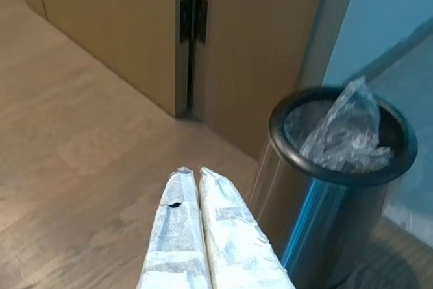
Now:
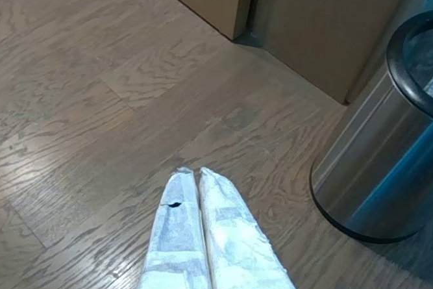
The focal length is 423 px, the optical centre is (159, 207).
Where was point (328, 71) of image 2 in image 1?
[255, 142]
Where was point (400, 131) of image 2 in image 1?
[285, 186]
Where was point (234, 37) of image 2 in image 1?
[177, 115]
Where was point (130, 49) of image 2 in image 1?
[84, 125]
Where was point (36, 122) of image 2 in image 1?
out of view
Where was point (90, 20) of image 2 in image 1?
[51, 101]
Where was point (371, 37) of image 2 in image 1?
hidden
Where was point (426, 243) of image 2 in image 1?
out of view
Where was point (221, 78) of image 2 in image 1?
[163, 150]
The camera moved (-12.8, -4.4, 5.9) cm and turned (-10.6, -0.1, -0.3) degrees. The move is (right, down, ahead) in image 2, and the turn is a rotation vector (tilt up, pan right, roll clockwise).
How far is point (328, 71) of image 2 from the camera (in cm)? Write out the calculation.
Same point in image 1: (255, 142)
Lens distortion: small
Without the rotation = (255, 142) rotated by (10.6, 0.1, 0.3) degrees = (261, 59)
Parallax in x = 261 - 328 = -67 px
Pixels from centre = 261 - 159 = 102 px
Depth = (focal length * move right - pixels from centre * move ahead) / parallax = (423 * (-12.8) - 102 * 5.9) / (-67) = (-5414.4 - 601.8) / (-67) = -6016.2 / (-67) = 89.8 cm
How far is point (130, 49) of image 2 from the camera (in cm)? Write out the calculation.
Same point in image 1: (84, 125)
Lens distortion: small
Without the rotation = (84, 125) rotated by (10.6, 0.1, 0.3) degrees = (81, 39)
Parallax in x = 81 - 130 = -49 px
Pixels from centre = 81 - 159 = -78 px
Depth = (focal length * move right - pixels from centre * move ahead) / parallax = (423 * (-12.8) - (-78) * 5.9) / (-49) = (-5414.4 - (-460.2)) / (-49) = -4954.2 / (-49) = 101.1 cm
